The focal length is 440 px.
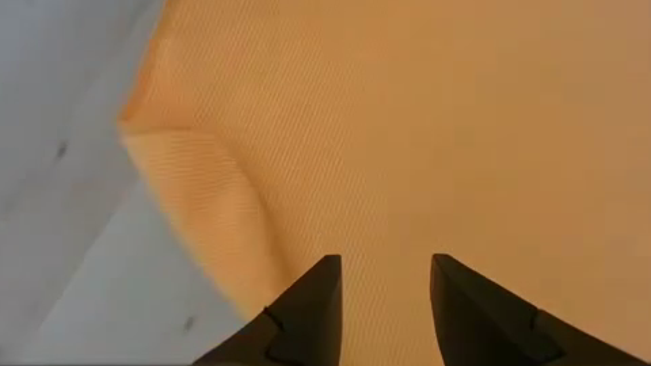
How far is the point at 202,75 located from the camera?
0.214 metres

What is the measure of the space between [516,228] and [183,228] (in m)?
0.145

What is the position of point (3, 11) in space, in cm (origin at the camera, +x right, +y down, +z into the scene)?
(-16.3, -8.6, 23.2)

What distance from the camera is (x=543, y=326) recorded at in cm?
6.6

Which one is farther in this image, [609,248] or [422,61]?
[422,61]

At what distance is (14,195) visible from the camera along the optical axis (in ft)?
0.680

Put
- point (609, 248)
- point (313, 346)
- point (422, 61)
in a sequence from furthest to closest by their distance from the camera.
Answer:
point (422, 61), point (609, 248), point (313, 346)

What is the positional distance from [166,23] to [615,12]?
217 millimetres

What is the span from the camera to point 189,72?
215 mm

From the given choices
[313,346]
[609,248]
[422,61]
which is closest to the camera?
[313,346]

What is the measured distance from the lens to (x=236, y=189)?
0.651 ft

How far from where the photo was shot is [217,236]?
0.637ft

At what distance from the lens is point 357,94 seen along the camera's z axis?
205mm

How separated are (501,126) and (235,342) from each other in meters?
0.168

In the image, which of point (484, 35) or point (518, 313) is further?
point (484, 35)

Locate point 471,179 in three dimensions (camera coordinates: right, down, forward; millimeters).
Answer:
(64, -1, 191)

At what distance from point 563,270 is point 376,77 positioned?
0.388 feet

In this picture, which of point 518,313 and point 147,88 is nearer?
point 518,313

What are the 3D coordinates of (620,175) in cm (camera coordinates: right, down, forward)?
(13.0, -0.3, 18.5)

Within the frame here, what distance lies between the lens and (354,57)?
0.688 ft

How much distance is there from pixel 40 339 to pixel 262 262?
10.1 cm

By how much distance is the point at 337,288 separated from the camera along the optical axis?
0.087 metres

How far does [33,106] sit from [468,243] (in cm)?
21.3
